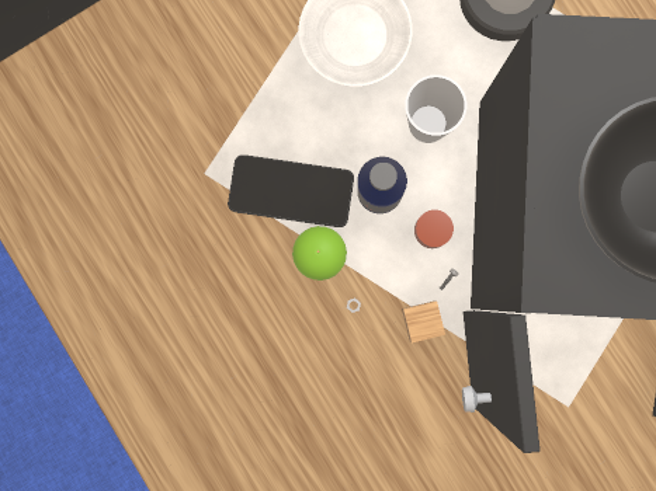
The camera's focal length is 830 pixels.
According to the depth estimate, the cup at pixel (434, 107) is 104cm from the camera.
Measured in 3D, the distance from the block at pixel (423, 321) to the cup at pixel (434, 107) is 27cm.
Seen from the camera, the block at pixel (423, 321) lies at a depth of 99cm.
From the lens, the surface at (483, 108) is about 100cm away.
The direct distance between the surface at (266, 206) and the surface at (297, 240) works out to 7cm.
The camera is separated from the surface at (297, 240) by 100cm.
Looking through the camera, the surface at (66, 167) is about 106cm away.
